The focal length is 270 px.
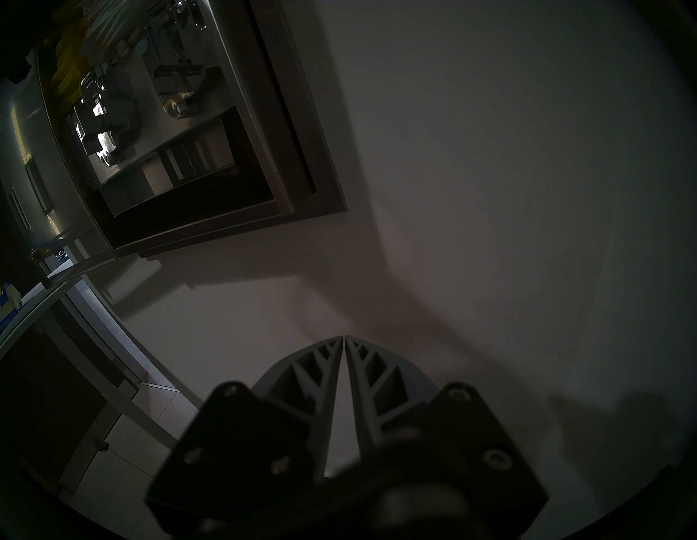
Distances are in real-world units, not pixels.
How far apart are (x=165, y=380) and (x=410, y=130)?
83.90 inches

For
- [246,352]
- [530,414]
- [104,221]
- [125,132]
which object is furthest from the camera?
[246,352]

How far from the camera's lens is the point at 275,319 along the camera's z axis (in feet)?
1.253

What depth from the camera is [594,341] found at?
0.854 ft

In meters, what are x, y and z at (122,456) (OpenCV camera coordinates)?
(-1.279, 1.090, 1.180)

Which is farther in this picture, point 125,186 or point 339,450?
point 339,450

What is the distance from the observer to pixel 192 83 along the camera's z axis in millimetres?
178

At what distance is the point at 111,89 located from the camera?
0.641ft

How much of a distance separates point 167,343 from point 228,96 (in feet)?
1.748

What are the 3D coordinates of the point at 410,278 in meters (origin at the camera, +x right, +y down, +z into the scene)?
(0.072, 0.011, 0.284)

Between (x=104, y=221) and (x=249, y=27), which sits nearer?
(x=249, y=27)

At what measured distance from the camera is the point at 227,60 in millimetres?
158

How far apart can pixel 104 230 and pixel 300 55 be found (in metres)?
0.315

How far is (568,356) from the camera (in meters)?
0.281

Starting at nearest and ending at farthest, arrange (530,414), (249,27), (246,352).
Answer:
(249,27) < (530,414) < (246,352)

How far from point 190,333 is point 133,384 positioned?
71.72 inches

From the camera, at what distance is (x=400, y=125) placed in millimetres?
206

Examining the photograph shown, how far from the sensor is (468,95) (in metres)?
0.181

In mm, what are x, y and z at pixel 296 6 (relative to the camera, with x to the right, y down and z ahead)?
(-37, -204, 172)

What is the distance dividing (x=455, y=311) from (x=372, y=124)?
0.694 ft

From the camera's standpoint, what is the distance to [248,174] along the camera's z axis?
214mm

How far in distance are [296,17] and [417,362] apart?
15.55 inches

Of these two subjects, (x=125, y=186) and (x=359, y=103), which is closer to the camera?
(x=359, y=103)
